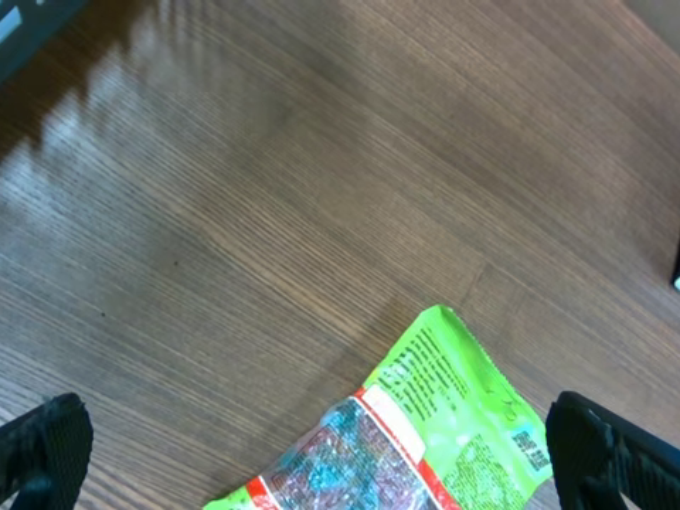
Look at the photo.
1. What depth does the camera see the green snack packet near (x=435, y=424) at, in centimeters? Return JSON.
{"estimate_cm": 26.3}
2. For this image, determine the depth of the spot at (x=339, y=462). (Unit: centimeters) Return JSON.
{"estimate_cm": 24.0}
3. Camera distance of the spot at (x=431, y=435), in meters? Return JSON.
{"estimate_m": 0.261}
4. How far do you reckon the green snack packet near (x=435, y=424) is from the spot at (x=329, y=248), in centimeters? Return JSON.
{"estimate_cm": 11.9}
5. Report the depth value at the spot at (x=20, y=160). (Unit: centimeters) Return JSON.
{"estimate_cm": 23.1}
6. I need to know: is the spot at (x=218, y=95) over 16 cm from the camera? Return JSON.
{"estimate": true}
